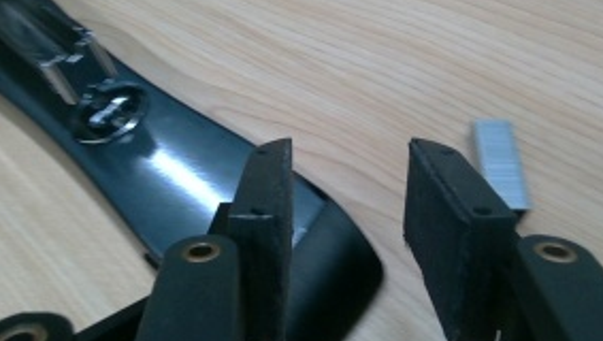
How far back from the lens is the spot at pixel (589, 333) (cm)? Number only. 5.3
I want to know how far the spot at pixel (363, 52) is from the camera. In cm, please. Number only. 19.4
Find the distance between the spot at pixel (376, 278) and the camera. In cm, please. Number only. 13.7
